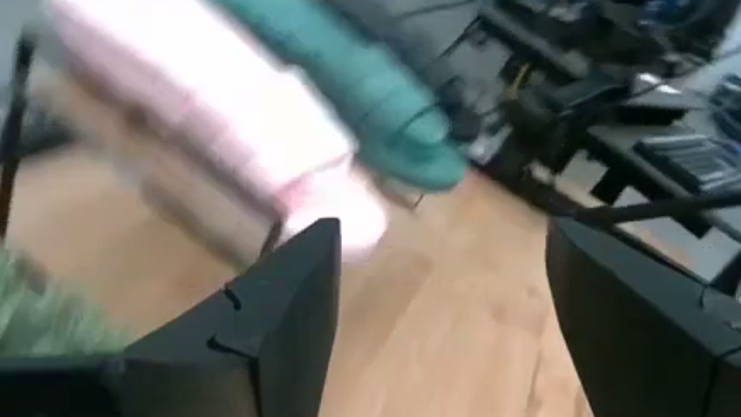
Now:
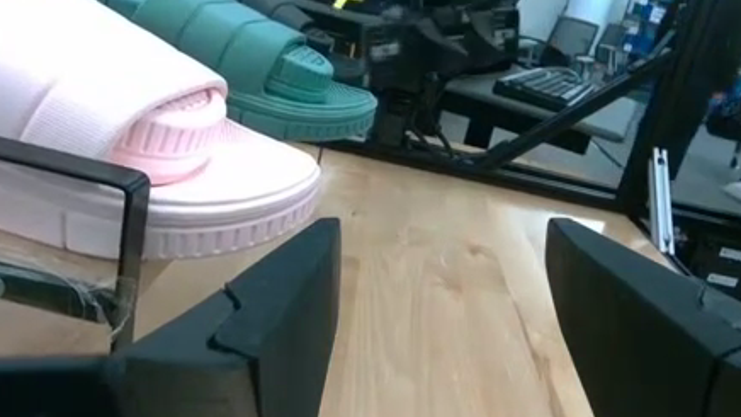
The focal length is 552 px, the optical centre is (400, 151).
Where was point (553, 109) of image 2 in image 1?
[686, 187]
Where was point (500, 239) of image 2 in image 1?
hidden
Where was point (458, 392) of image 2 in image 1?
[455, 393]
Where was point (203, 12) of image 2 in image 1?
[364, 82]
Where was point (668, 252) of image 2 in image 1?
hidden
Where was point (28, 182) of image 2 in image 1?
[230, 204]
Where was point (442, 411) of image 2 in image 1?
[437, 401]
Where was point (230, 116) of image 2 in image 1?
[358, 158]
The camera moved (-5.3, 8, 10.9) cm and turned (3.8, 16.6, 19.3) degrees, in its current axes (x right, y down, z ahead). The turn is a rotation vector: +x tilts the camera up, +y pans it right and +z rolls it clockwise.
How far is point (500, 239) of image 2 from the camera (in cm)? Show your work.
Same point in image 1: hidden, so can't triangulate
Depth by eye ≈ 60.4 cm
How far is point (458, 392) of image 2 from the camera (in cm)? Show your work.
Same point in image 1: (455, 393)
Lens distortion: small
Without the rotation = (455, 393) rotated by (-3.8, -16.6, -19.3) degrees = (382, 429)
Parallax in x = 382 − 458 = -76 px
Pixels from centre = 382 − 400 = -18 px
Depth = (focal length × move right − pixels from centre × move ahead) ÷ parallax = (552 × (-5.3) − (-18) × 10.9) ÷ (-76) = (-2925.6 − (-196.2)) ÷ (-76) = -2729.4 ÷ (-76) = 35.9 cm
